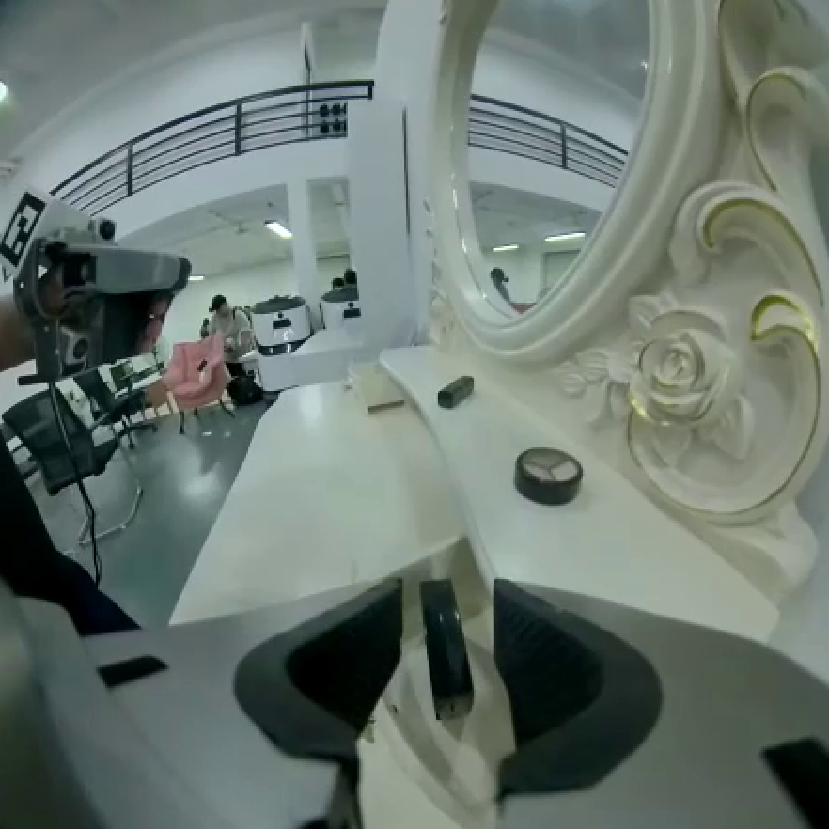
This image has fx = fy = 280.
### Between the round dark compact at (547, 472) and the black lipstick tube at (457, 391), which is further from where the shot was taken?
Seen from the camera, of the black lipstick tube at (457, 391) and the round dark compact at (547, 472) the further one is the black lipstick tube.

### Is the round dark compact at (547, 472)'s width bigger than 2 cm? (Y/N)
Y

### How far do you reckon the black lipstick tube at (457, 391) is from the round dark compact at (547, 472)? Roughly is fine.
The distance separating the black lipstick tube at (457, 391) and the round dark compact at (547, 472) is roughly 18 cm.

